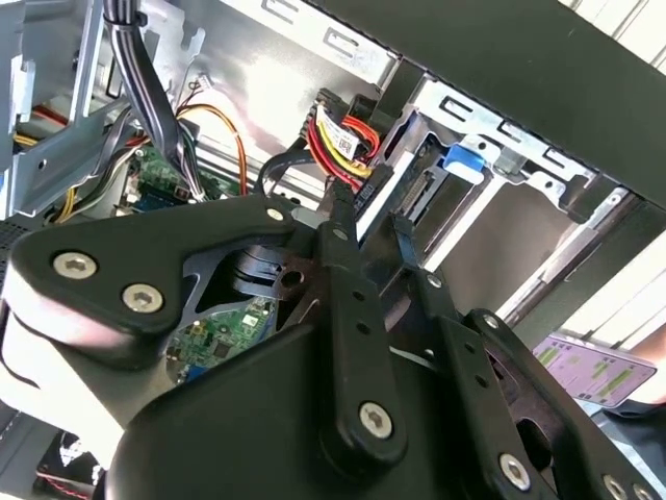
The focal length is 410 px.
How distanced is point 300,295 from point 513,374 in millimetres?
60

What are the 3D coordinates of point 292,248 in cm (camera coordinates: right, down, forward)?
(-1.1, 0.0, 11.8)

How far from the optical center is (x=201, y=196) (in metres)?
0.261

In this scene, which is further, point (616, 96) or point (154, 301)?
point (616, 96)

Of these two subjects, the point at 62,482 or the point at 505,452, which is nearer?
the point at 505,452

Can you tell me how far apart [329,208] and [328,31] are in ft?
0.189

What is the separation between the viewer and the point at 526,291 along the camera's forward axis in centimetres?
19.3

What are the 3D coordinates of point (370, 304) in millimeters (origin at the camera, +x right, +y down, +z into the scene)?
(9, 12, 91)

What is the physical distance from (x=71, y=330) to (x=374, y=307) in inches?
2.23

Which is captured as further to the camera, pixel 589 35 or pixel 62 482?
pixel 62 482

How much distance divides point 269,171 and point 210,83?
143 millimetres

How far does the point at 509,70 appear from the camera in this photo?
137 millimetres

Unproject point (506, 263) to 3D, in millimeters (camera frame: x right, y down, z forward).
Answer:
(104, 9, 244)

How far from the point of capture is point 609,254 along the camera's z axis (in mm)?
174

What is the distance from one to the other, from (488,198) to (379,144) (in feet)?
0.240

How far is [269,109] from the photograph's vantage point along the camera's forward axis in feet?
1.031

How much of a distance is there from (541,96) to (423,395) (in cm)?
11.4

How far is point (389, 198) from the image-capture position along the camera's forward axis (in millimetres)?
191

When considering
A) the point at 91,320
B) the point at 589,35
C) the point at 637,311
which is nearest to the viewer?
the point at 91,320

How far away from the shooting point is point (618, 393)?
47.3 cm

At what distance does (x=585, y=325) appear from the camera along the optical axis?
1.413ft

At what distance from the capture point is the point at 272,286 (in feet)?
0.386

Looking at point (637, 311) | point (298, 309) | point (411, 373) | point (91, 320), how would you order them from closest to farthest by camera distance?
point (91, 320), point (411, 373), point (298, 309), point (637, 311)
